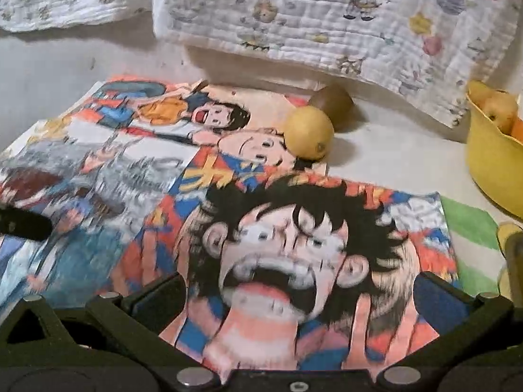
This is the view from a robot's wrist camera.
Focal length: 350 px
The lemon @ (x=309, y=131) is approximately 0.053 m in width.
The lemon @ (x=309, y=131) is at a depth of 0.365 m.
